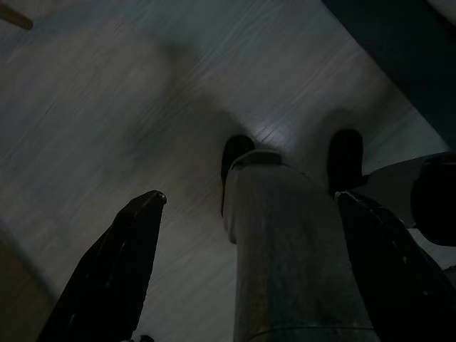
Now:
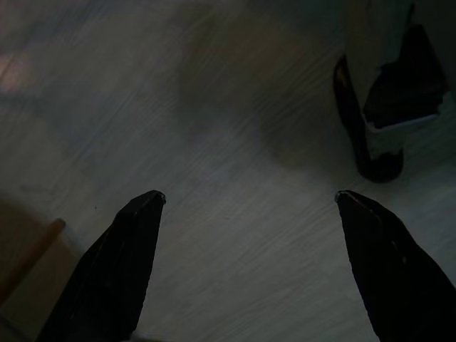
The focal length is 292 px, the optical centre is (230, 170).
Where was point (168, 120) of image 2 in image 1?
[83, 119]
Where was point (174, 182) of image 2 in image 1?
[90, 167]
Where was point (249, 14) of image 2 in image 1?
[136, 45]
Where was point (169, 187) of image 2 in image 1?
[86, 170]
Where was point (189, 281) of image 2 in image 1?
hidden
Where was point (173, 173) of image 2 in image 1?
[89, 159]
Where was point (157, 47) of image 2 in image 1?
[72, 66]
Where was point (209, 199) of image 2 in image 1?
[118, 178]
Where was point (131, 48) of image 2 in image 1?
[52, 66]
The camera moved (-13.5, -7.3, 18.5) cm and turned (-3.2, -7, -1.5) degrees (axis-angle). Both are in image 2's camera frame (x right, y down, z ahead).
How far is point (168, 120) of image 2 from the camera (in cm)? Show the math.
In image 1: (83, 119)
Lens distortion: small
Without the rotation = (83, 119) rotated by (3.2, 7, 1.5) degrees = (125, 102)
Disparity in x = 125 - 168 = -43 px
Pixels from centre = 125 - 230 = -105 px
Depth = (focal length · move right - pixels from centre · move ahead) / disparity = (292 · (-13.5) - (-105) · 18.5) / (-43) = (-3942 - (-1942.5)) / (-43) = -1999.5 / (-43) = 46.5 cm
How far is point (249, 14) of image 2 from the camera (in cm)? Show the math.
In image 1: (136, 45)
Lens distortion: small
Without the rotation = (136, 45) rotated by (3.2, 7, 1.5) degrees = (176, 27)
Disparity in x = 176 - 249 = -73 px
Pixels from centre = 176 - 230 = -54 px
Depth = (focal length · move right - pixels from centre · move ahead) / disparity = (292 · (-13.5) - (-54) · 18.5) / (-73) = (-3942 - (-999)) / (-73) = -2943 / (-73) = 40.3 cm
